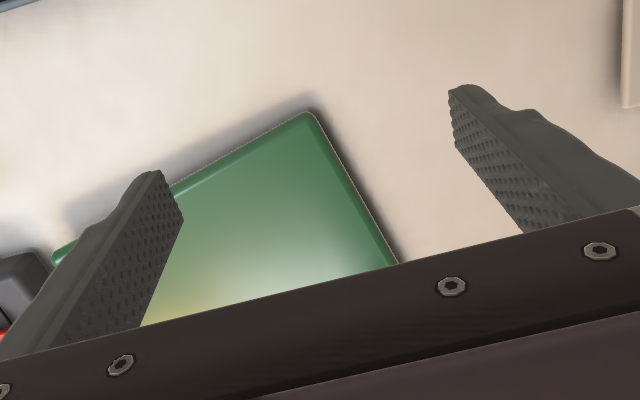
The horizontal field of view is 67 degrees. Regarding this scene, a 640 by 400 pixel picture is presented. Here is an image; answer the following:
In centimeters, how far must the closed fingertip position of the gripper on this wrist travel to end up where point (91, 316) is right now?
9.6

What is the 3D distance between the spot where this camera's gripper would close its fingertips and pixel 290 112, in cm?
21.2

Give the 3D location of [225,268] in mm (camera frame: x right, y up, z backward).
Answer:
(-84, -61, -428)

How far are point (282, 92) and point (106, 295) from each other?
0.914ft

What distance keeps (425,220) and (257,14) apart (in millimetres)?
231

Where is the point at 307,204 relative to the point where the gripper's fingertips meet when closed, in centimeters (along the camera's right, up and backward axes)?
(-0.6, -2.0, -22.2)

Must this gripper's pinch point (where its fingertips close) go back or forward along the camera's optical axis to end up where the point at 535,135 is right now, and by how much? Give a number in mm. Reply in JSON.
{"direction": "back", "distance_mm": 62}

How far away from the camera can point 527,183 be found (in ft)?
0.376

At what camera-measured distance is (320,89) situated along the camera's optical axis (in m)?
0.381

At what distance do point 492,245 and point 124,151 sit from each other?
379 mm

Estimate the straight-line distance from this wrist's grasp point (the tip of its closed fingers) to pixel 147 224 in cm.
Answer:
6.3

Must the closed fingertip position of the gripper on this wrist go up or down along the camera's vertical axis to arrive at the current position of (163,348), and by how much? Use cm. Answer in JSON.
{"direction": "down", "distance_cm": 3.9}

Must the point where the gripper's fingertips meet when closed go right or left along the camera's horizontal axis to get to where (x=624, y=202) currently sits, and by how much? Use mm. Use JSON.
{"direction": "right", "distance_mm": 62}

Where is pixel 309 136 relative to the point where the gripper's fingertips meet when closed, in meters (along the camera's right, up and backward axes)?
(-0.004, 0.034, -0.195)

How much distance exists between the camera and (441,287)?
0.068 meters

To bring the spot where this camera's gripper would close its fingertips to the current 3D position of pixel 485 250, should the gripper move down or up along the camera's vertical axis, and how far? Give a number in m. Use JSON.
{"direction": "down", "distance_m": 0.024}

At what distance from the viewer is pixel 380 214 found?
0.440m

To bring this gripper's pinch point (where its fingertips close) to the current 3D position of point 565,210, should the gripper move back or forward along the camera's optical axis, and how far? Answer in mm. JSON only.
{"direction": "back", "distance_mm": 86}

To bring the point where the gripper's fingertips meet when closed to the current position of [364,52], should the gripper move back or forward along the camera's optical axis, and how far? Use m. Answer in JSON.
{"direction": "forward", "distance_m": 0.183}

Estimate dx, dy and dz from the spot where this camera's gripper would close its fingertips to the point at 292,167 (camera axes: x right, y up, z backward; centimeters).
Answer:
(-1.8, 1.0, -20.5)
